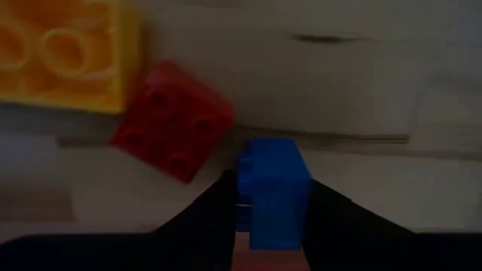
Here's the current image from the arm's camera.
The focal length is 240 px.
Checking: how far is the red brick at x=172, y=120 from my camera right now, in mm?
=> 80 mm
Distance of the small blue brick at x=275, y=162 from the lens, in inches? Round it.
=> 3 in
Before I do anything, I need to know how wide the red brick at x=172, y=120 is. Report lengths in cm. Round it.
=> 3 cm
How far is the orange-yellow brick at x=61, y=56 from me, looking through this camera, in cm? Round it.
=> 7 cm
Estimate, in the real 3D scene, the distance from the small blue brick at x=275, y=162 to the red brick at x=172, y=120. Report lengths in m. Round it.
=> 0.04 m
